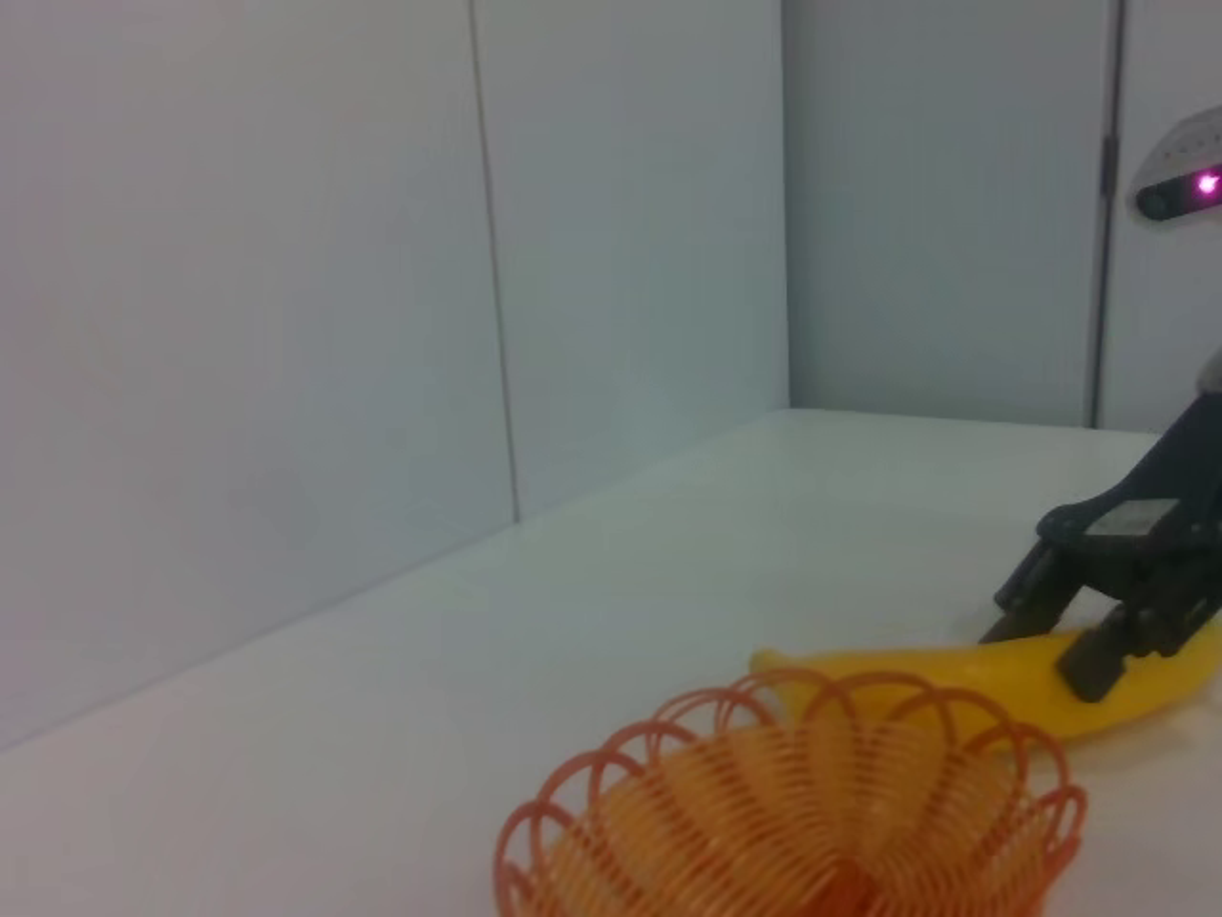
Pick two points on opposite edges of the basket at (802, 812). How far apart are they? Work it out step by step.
Actual size ≈ 14.6 cm
Edge pixels: (539, 791), (1083, 791)
Size in the image = 1083 - 539 = 544 px
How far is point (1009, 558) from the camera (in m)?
0.631
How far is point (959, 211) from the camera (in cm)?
95.1
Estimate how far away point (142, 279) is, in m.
0.512
